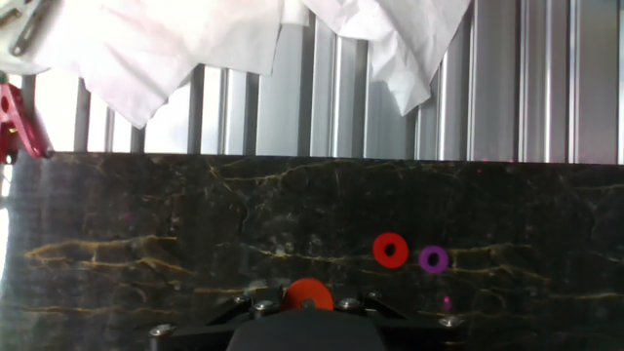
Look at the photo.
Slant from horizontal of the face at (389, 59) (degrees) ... 58
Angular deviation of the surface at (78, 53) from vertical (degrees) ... 84
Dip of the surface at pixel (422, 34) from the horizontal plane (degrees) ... 6
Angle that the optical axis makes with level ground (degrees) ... 85
